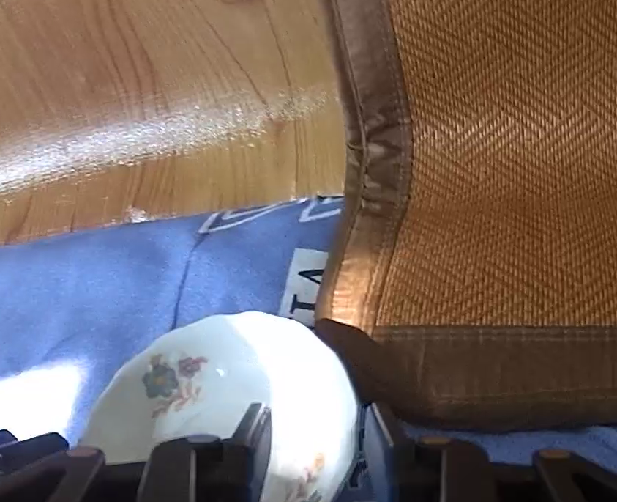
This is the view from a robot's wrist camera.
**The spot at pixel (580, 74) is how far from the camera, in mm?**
242

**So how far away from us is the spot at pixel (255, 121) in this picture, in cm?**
34.6

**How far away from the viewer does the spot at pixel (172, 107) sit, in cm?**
35.8

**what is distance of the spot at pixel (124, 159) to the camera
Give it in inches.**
14.9

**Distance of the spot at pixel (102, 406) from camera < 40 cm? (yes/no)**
Yes

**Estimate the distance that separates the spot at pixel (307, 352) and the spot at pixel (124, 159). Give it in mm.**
251

